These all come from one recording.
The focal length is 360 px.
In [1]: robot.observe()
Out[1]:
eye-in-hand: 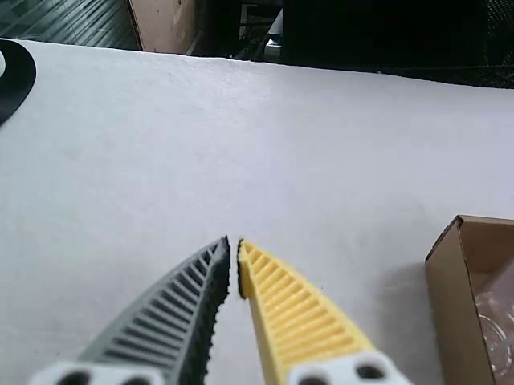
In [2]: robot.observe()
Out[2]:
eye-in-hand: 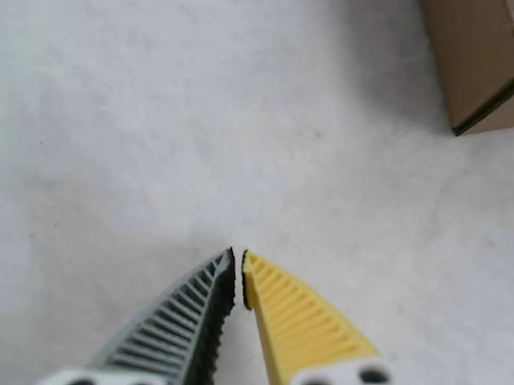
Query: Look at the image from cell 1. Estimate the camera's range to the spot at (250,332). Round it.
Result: Close to 8in.
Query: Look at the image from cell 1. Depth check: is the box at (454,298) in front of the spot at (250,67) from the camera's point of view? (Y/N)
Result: Y
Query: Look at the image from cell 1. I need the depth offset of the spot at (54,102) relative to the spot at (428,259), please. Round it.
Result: by 5in
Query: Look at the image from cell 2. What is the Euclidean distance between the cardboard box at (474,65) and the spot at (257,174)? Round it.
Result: Roughly 4in.
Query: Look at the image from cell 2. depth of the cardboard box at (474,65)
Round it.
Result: Close to 6in.
